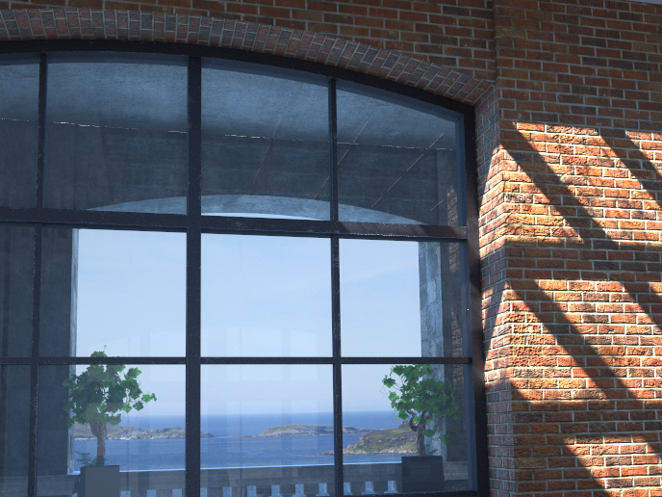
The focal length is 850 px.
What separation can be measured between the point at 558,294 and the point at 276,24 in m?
2.29

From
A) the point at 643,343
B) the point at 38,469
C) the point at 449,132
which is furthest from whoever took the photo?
the point at 449,132

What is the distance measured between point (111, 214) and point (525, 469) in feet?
9.25

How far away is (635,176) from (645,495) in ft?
6.50

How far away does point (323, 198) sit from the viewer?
541 cm

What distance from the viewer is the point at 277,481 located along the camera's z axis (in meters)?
4.97

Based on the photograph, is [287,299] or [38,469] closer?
[38,469]

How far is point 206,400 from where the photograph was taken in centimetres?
499

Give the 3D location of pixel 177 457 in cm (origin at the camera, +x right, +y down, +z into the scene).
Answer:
(-88, 121, 488)

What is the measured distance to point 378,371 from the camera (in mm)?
5238

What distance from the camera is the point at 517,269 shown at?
5.05 m

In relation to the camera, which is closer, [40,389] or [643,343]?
[40,389]

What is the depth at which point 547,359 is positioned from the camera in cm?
497

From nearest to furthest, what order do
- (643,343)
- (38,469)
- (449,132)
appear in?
(38,469) < (643,343) < (449,132)

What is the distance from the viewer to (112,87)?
5275 mm

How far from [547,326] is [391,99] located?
180 centimetres

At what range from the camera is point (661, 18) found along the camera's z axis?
5649mm

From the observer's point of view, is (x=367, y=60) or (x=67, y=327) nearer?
(x=67, y=327)

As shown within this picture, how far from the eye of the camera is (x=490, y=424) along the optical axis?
5167mm

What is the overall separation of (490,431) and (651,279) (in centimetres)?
139

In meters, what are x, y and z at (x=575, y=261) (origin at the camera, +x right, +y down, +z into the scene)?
(1.49, 0.08, 5.15)

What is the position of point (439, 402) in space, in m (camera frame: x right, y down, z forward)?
(0.68, 0.96, 5.28)

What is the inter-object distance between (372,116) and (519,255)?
134 centimetres
